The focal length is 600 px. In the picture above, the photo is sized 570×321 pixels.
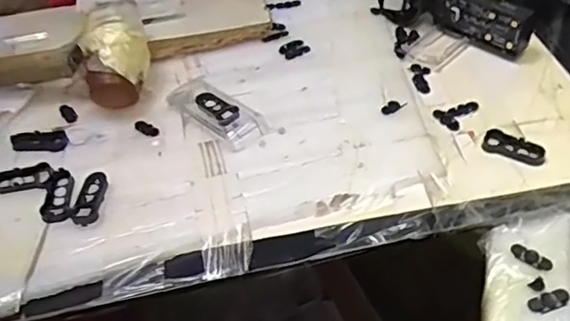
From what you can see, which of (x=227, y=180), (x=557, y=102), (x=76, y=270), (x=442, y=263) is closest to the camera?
(x=76, y=270)

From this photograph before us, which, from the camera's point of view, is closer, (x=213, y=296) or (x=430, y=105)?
(x=430, y=105)

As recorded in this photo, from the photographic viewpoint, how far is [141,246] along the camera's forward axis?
1.524 ft

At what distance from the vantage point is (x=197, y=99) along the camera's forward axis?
57.5 cm

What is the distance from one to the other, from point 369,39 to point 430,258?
0.568 metres

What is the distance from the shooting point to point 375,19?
26.95 inches

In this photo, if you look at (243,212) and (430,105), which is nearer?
(243,212)

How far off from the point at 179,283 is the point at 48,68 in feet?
0.914

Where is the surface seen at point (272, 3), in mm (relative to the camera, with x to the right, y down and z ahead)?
(-15, -188, 722)

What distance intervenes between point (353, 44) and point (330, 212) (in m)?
0.246

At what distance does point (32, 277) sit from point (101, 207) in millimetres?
81

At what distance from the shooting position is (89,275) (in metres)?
0.448

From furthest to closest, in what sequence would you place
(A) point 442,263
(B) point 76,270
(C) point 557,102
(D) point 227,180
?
(A) point 442,263 → (C) point 557,102 → (D) point 227,180 → (B) point 76,270

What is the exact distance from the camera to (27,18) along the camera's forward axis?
0.715 metres

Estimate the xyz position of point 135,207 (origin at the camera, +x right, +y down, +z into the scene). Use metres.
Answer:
(-0.123, 0.038, 0.492)

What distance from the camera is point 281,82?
1.984 ft

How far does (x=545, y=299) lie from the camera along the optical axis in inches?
16.42

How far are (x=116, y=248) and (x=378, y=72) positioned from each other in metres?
0.309

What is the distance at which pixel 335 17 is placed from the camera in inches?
27.70

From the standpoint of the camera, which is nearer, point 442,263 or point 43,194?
point 43,194

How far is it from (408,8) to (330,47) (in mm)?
97

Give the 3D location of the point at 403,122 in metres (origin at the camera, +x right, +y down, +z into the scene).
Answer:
(0.108, -0.034, 0.546)

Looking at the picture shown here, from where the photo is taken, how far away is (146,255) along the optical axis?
0.458 meters
